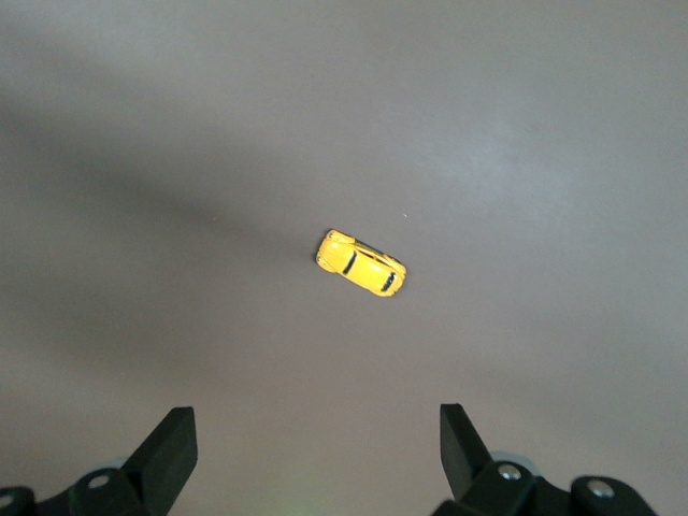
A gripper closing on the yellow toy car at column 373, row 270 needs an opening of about 45 millimeters.
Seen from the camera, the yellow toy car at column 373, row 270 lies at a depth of 459 millimeters.
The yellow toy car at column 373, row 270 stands 40 millimeters high.
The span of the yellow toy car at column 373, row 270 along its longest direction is 102 millimeters.
